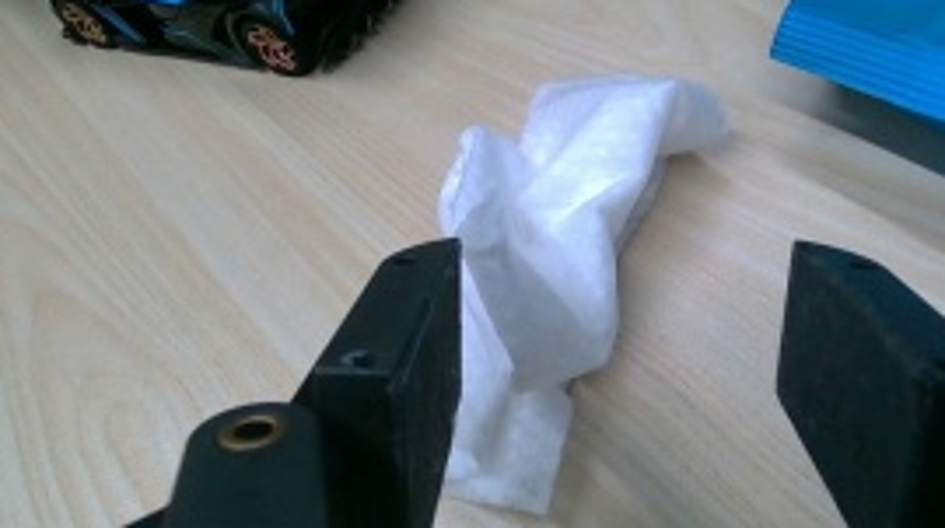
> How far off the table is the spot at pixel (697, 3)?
About 0.0 in.
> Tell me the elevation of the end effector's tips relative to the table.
About 1.6 in.
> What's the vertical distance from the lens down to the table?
About 5.3 in.
